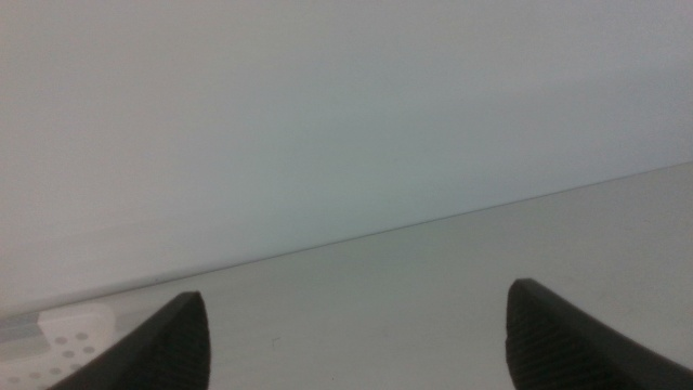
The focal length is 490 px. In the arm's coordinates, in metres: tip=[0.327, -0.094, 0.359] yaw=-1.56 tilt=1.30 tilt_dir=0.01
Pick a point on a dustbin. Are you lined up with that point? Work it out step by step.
Dustbin: pixel (66, 336)
Going straight down, the gripper lands: below the picture
Gap right in the picture: about -0.260 m
Gap up in the picture: about 0.207 m
Picture right, in the arm's axes = (cos(yaw), sin(yaw)) = (cos(-1.56), sin(-1.56)) = (0.011, -1.000)
Picture up, in the arm's axes = (-sin(yaw), cos(yaw)) = (1.000, 0.011)
Move = gap right * picture right + gap up * picture up = -0.260 * (0.011, -1.000) + 0.207 * (1.000, 0.011) = (0.204, 0.262) m
Target = tip + move = (0.327, -0.094) + (0.204, 0.262) = (0.531, 0.168) m
Length of the move = sqrt(0.204^2 + 0.262^2) = 0.332 m
Lined up (within 0.02 m)? 0.332 >= 0.02, so no
